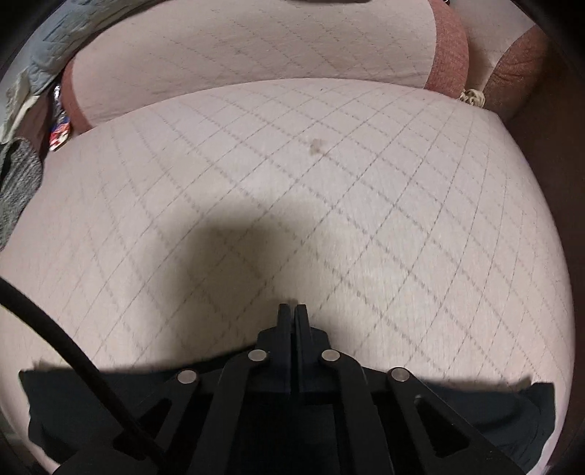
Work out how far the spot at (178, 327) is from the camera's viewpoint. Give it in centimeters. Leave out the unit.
11.4
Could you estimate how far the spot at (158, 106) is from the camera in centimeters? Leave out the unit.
22.0
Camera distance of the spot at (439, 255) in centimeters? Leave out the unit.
11.4
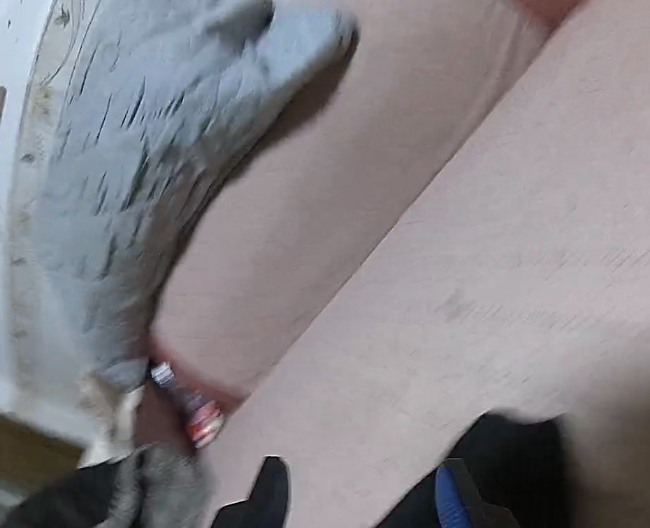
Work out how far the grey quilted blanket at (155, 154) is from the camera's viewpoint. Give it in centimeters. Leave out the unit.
40.9
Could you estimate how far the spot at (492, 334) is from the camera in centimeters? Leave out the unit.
22.9
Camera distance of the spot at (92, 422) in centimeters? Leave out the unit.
66.8
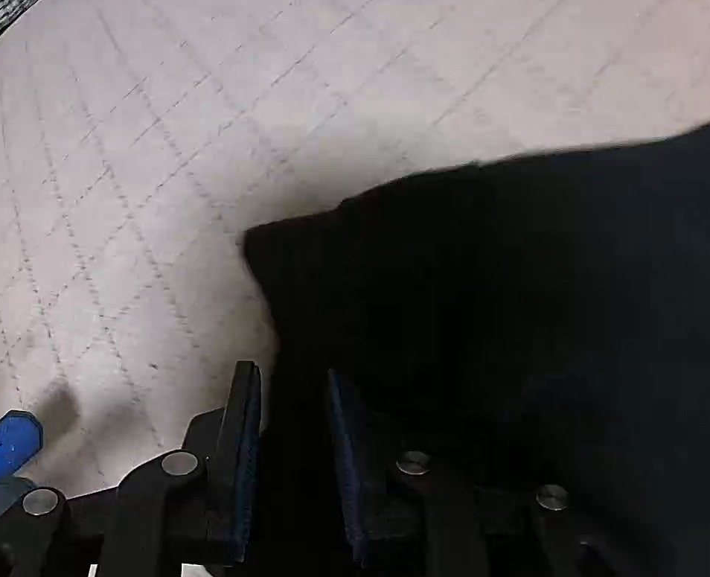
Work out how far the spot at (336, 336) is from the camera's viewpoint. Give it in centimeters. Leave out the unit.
14.0
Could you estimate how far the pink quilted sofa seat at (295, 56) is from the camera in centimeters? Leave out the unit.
18.6
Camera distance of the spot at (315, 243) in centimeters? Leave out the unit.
15.5
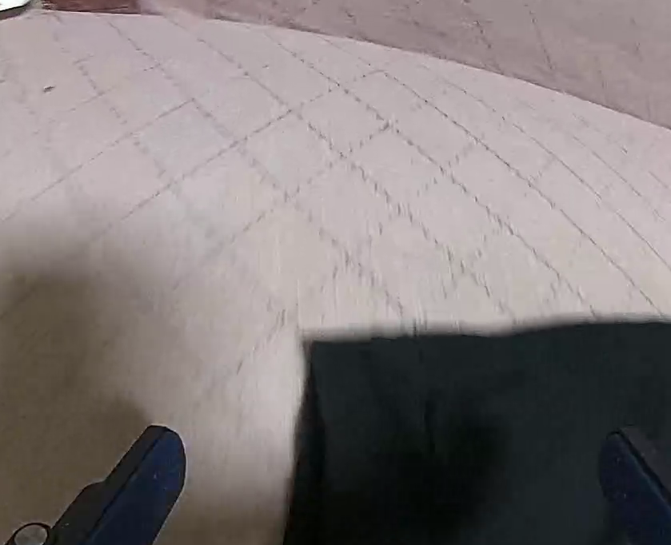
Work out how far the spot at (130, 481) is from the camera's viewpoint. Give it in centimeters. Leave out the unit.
8.6
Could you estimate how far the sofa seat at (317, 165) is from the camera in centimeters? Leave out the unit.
20.7
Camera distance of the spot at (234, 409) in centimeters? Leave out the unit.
14.8
